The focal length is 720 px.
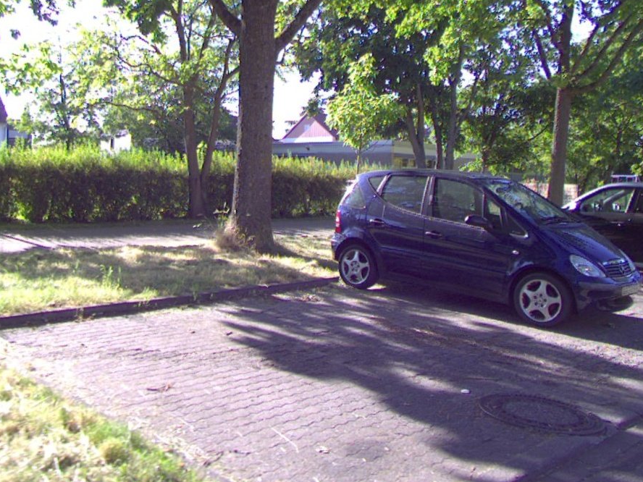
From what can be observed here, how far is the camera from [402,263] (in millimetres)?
9413

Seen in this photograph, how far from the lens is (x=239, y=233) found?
12.1m

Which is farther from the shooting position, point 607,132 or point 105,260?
point 607,132

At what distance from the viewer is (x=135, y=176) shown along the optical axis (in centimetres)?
1876

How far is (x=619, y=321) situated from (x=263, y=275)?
13.3 feet

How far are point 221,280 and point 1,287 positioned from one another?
277cm

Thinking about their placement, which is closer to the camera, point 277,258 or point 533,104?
point 277,258

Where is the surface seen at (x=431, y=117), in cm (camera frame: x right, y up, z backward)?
(540, 605, -3772)

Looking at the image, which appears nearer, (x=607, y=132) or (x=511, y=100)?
(x=511, y=100)

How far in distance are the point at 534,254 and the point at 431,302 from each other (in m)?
1.40

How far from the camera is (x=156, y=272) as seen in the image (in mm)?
9307

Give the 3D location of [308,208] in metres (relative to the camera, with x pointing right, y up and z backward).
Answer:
(-0.48, 1.07, -25.06)

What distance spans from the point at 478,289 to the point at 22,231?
10.1 metres

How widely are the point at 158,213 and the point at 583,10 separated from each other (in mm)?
11704

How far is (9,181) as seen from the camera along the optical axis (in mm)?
16402

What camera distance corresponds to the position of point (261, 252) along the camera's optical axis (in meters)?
11.8

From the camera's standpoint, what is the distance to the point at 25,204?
17115mm

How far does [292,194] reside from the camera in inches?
930

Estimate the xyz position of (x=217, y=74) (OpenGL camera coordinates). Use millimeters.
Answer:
(-2829, 4391, -19267)

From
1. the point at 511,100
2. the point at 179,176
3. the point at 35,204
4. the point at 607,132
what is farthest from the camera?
the point at 607,132

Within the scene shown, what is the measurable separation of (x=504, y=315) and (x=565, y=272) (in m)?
0.82

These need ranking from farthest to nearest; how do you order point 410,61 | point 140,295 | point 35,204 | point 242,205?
point 410,61
point 35,204
point 242,205
point 140,295

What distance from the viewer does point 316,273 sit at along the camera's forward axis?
10.2 metres
